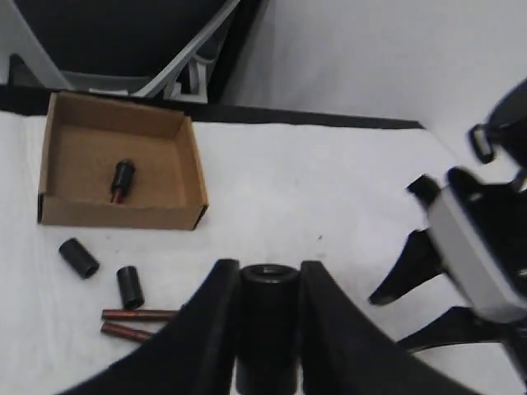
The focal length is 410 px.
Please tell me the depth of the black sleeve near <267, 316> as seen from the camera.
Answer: 10.6 centimeters
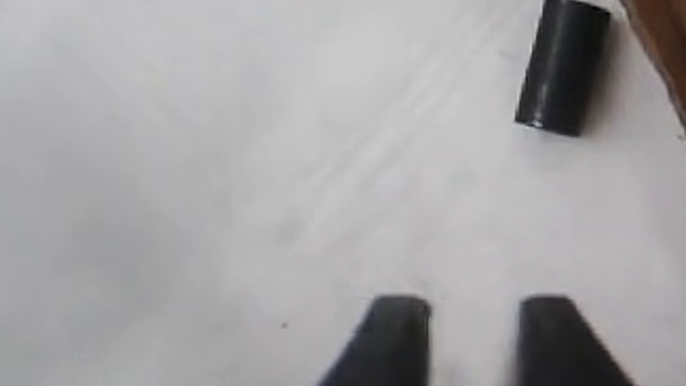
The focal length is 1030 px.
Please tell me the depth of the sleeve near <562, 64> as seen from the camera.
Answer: 26.0 centimeters
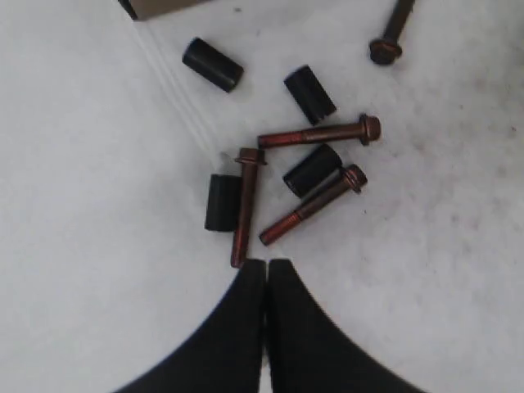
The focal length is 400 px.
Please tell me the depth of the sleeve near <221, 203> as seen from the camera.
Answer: 23.4 centimeters
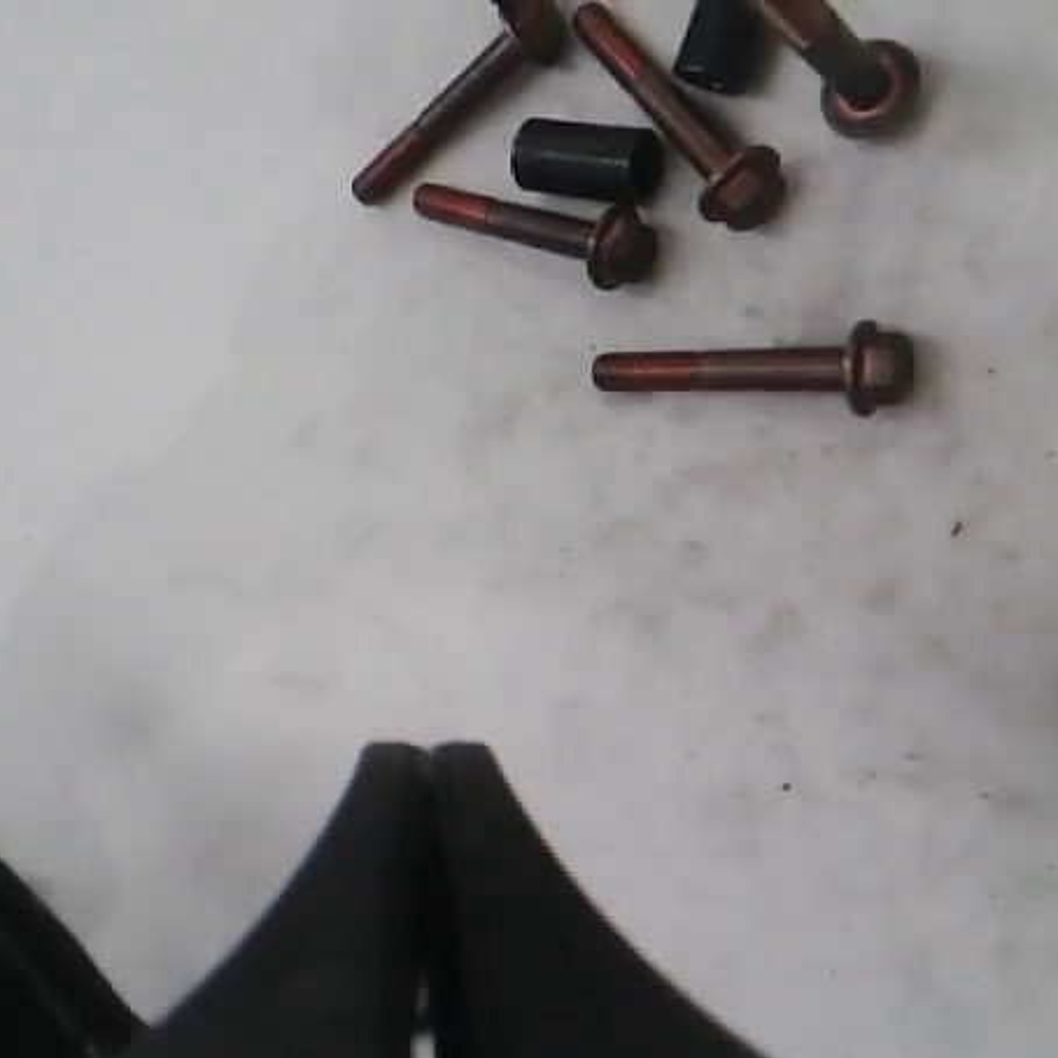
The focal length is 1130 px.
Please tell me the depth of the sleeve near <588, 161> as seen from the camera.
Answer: 27.3 centimeters
